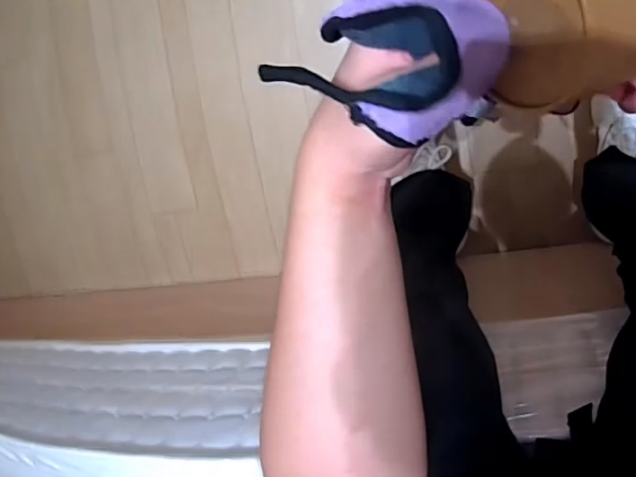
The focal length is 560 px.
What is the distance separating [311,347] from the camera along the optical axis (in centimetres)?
30.9

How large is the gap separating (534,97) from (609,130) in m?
0.592

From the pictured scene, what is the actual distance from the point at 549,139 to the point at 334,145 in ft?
2.049

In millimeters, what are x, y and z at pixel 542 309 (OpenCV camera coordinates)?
(292, 96, 683)

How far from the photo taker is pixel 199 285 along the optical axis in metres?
1.056

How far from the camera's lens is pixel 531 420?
1.479ft

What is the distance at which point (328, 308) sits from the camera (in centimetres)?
30.4

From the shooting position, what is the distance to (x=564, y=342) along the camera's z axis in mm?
577

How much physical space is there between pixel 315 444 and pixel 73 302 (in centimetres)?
108.1

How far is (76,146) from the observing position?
3.451ft

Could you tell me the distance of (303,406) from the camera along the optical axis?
314 millimetres

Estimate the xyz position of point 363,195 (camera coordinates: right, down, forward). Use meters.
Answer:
(0.024, -0.023, 0.295)

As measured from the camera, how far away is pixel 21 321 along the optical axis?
4.394 feet

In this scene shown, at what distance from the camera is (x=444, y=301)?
19.63 inches

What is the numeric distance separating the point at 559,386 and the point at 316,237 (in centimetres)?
32.8

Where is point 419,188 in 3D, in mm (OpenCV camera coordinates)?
(127, -63, 689)
